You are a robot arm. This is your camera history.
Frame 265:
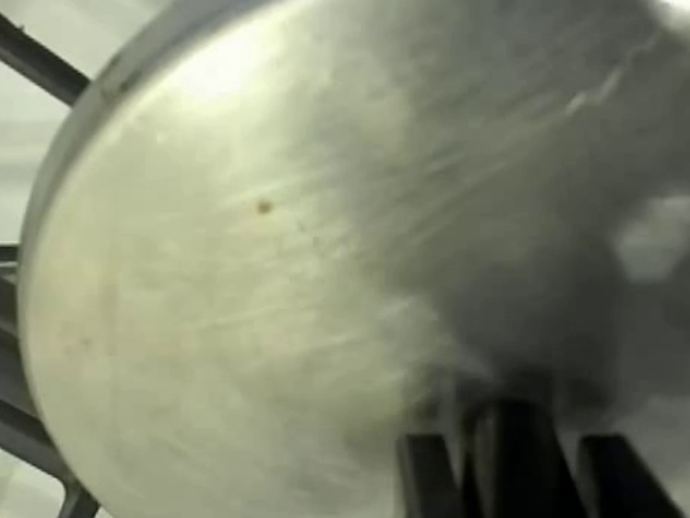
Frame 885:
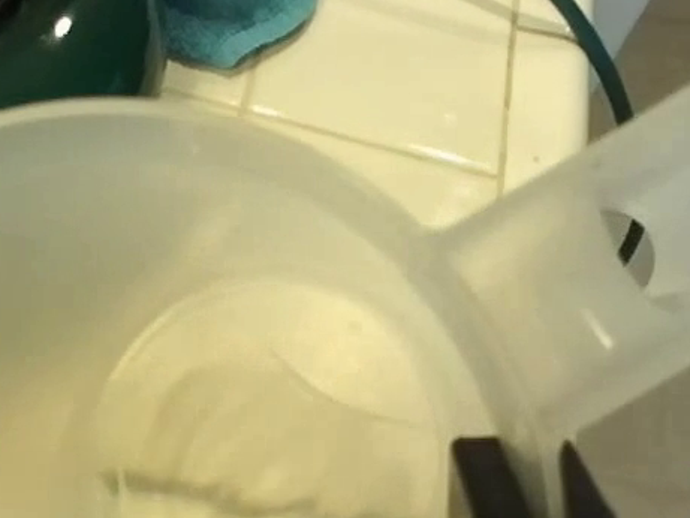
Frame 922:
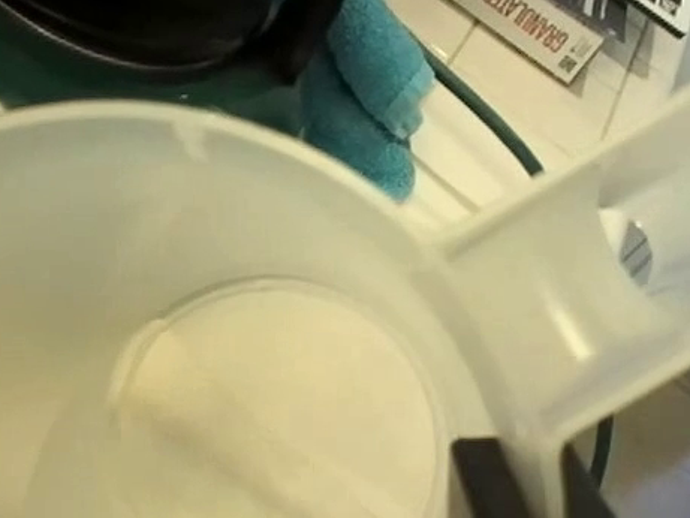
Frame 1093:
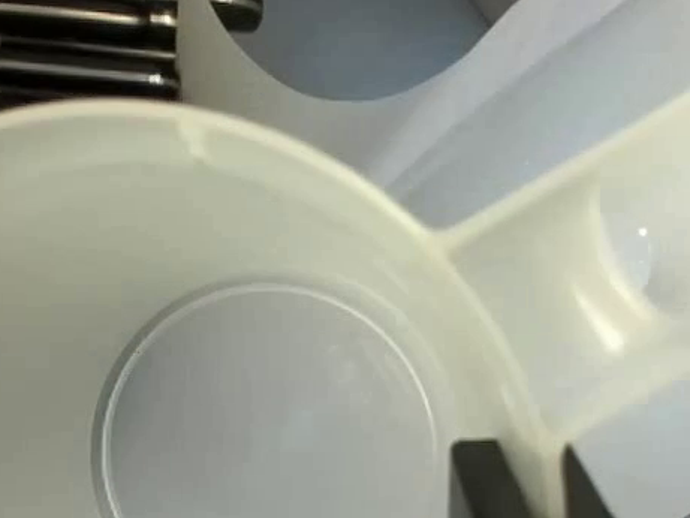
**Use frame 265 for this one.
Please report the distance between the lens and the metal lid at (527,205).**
15 cm

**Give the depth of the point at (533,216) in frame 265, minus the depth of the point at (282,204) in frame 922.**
-3 cm

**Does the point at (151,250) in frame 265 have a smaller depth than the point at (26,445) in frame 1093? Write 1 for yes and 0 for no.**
1

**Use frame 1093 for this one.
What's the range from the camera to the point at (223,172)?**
18 cm

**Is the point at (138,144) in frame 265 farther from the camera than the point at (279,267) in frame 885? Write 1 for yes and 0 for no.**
0

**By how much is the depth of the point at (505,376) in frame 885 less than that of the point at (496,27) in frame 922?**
60 cm

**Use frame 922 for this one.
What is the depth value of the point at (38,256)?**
19 cm

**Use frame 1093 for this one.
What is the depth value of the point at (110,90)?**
46 cm

